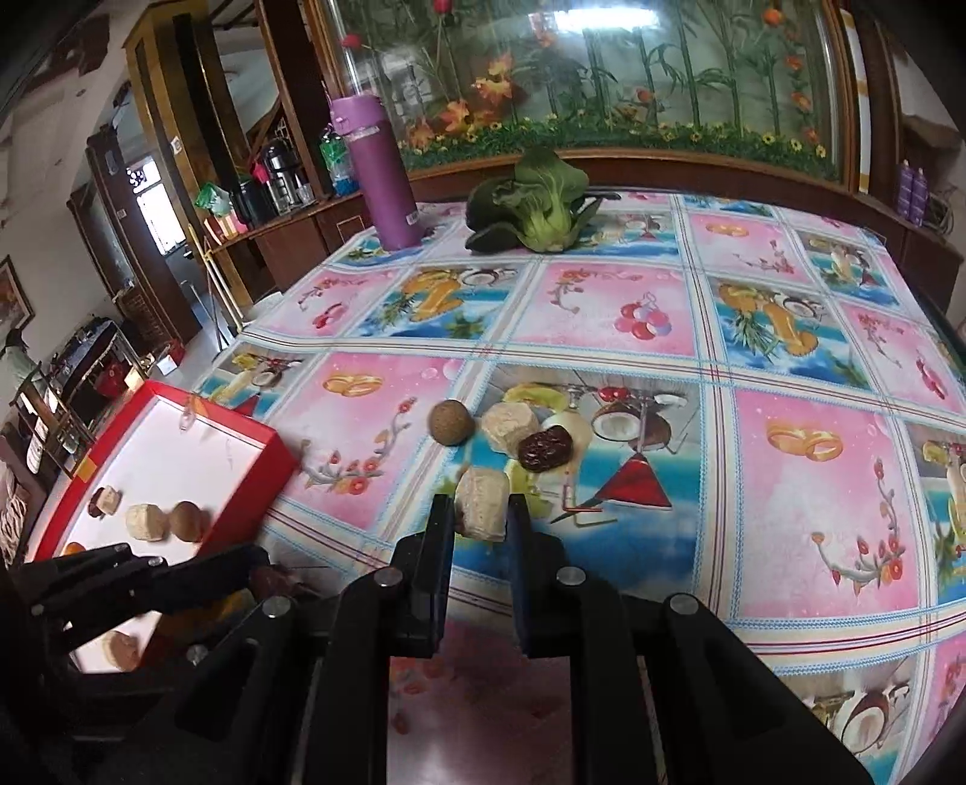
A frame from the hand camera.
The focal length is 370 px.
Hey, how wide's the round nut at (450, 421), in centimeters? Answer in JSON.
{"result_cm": 2.5}
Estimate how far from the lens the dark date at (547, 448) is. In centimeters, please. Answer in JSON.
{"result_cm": 16.1}
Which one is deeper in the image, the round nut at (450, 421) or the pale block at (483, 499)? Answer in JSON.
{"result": "round nut"}
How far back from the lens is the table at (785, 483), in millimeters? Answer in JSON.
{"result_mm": 130}
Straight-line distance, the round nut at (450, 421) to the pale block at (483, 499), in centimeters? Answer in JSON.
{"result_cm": 6.7}
